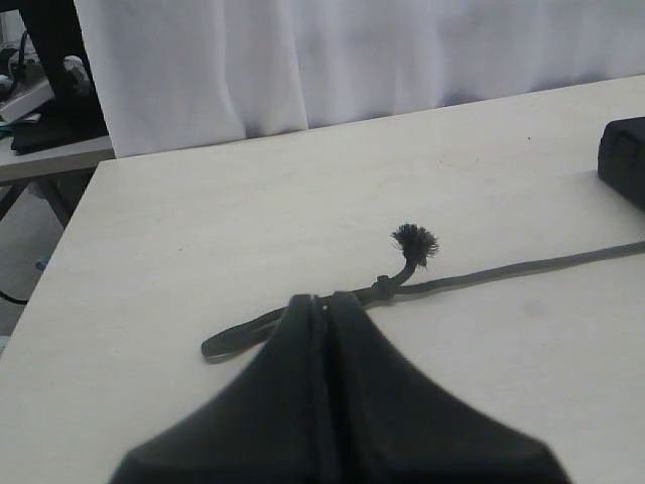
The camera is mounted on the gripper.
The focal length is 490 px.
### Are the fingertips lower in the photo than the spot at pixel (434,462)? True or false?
False.

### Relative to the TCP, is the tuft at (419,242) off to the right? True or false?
true

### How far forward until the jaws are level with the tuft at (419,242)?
Estimated 0.293 metres.

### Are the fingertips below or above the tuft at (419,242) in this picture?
The fingertips appear below the tuft at (419,242) in the picture.

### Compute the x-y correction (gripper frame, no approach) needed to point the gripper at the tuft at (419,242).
Move 0.084 metres to the right and 0.097 metres down.

